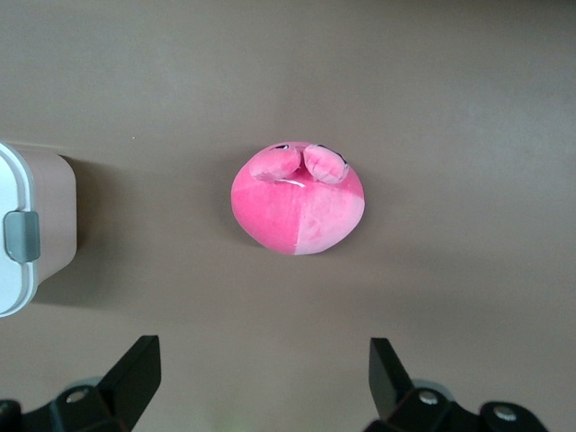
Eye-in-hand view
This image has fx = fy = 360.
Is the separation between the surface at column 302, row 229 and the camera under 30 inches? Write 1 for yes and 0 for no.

1

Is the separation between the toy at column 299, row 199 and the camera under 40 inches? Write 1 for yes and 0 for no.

1

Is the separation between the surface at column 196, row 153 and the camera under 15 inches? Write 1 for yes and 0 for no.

0

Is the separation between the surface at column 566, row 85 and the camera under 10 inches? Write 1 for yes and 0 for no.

0

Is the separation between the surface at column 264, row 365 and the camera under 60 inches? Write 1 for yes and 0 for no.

1

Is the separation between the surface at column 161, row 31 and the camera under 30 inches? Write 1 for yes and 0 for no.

1

